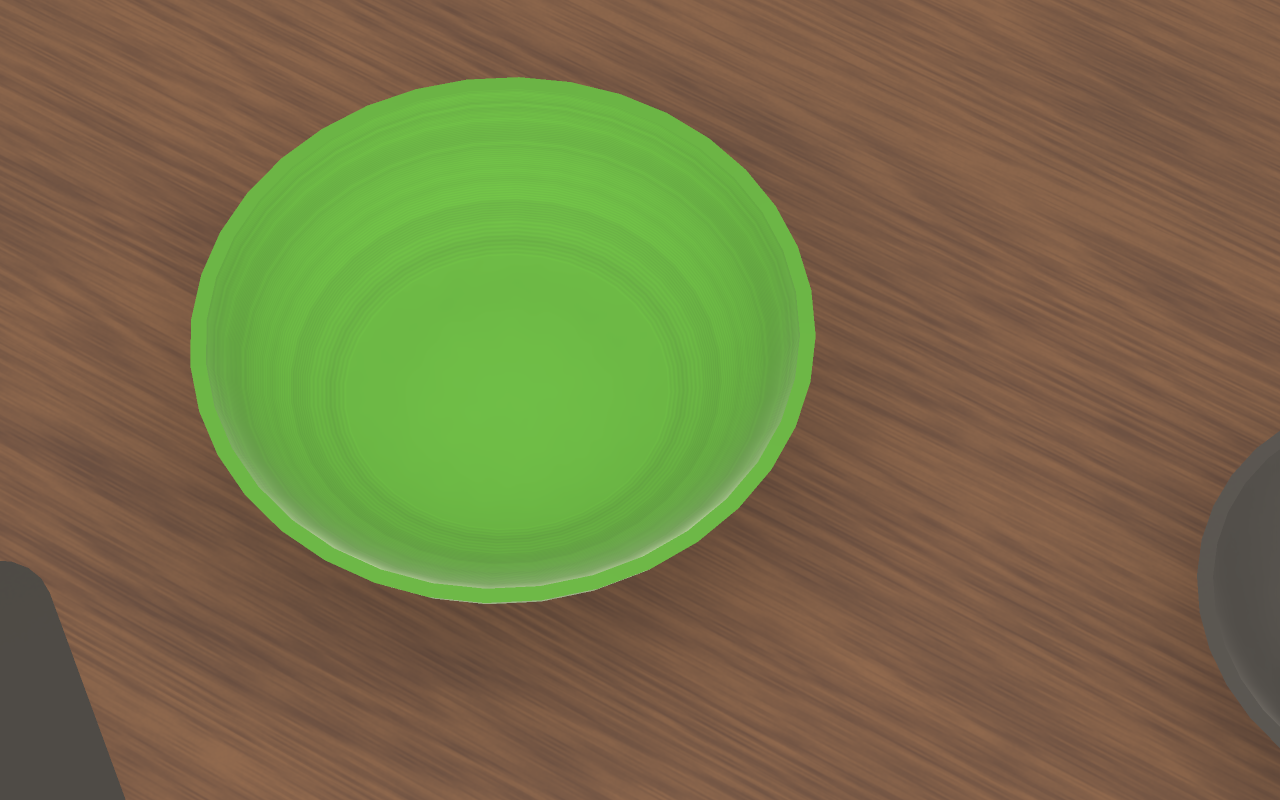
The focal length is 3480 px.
What's the bowl at column 502, row 340's width? Roughly is fine.
12 centimetres
Tell me the distance from the viewpoint to the bowl at column 502, row 340. Roughly is fine.
69 centimetres
